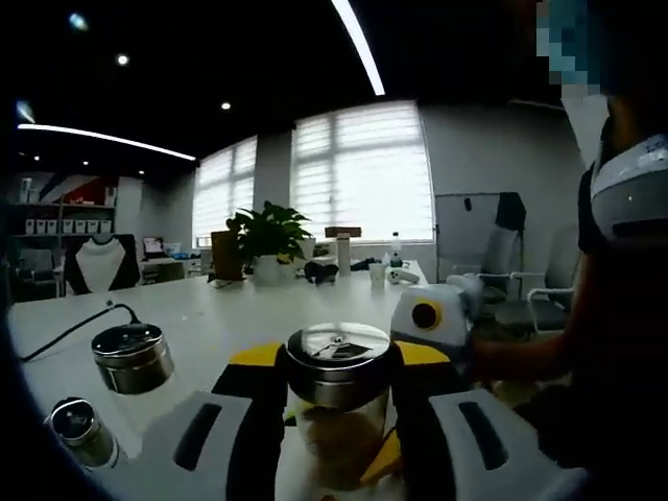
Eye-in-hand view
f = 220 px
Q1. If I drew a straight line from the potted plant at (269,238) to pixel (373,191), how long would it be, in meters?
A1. distance from the potted plant at (269,238) to pixel (373,191) is roughly 1.747 m

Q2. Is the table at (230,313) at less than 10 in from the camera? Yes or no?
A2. No

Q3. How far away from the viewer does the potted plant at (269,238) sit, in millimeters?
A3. The potted plant at (269,238) has a depth from the camera of 909 mm.

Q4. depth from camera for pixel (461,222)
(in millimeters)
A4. From the lens, pixel (461,222) is about 1810 mm away.

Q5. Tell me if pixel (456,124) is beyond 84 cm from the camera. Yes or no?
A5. Yes

